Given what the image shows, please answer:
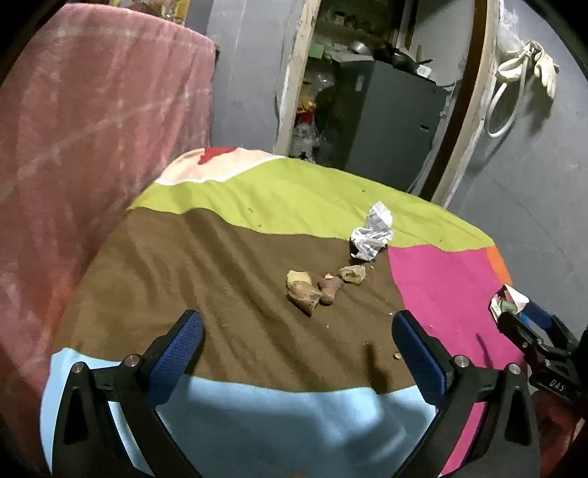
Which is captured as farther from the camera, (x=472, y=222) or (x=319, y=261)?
(x=472, y=222)

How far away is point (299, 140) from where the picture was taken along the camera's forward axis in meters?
1.443

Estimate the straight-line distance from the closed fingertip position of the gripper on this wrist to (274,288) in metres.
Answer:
0.026

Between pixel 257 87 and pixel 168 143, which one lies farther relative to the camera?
pixel 257 87

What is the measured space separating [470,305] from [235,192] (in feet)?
0.906

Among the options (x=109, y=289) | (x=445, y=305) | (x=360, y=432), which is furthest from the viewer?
(x=445, y=305)

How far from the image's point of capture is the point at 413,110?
870 mm

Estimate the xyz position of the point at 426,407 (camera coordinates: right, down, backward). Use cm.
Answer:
(8.2, 9.9, -9.5)

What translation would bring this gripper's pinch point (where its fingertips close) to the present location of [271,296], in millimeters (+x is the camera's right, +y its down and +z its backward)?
(-15, -3, -15)

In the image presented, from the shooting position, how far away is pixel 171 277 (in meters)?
0.137

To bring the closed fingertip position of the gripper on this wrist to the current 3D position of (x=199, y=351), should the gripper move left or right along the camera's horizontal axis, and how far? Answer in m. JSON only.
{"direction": "left", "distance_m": 0.051}

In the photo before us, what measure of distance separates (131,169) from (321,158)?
136.9 cm

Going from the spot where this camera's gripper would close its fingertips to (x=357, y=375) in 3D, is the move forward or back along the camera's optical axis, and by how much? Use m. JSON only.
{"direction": "back", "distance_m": 0.020}

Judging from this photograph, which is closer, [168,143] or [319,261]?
[319,261]

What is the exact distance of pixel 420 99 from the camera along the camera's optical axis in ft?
2.718

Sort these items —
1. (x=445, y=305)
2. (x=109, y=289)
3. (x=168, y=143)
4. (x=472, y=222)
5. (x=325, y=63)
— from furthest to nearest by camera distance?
(x=325, y=63) > (x=472, y=222) > (x=168, y=143) > (x=445, y=305) > (x=109, y=289)

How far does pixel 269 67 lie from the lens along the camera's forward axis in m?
0.481

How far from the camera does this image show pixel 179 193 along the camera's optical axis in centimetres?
21.8

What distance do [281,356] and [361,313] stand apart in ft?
0.220

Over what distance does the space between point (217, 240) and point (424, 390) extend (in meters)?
0.169

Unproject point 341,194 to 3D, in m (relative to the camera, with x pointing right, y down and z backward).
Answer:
(0.060, -0.068, -0.278)

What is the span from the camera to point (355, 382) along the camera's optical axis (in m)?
0.104

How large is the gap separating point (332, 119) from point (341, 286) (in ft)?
4.473

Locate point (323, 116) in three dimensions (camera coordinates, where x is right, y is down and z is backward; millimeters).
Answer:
(199, -912, -1374)

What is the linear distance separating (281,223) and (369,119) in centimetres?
97.9

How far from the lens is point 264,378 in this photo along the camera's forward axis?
0.102m

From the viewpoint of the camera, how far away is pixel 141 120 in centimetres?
20.7
